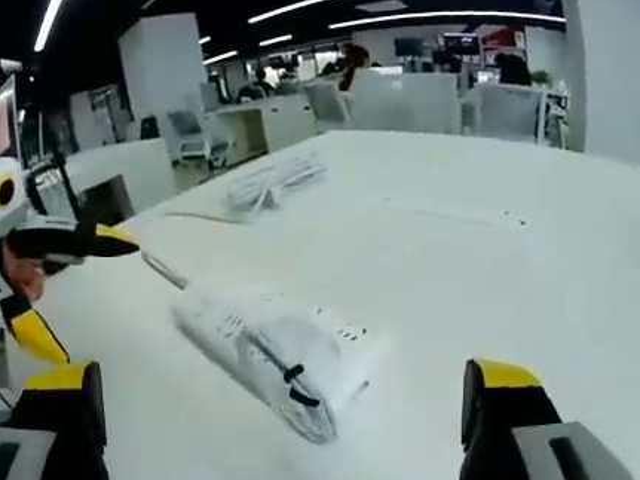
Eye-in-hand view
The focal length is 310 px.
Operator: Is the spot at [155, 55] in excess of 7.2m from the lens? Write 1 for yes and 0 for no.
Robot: 0
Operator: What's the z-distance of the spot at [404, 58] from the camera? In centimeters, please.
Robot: roughly 427.9cm
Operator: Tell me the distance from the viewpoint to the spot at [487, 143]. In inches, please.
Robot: roughly 31.9in
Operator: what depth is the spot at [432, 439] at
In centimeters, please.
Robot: roughly 17.1cm
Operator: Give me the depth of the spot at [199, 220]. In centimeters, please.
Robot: roughly 54.3cm
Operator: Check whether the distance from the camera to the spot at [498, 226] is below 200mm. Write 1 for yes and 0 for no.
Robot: 0
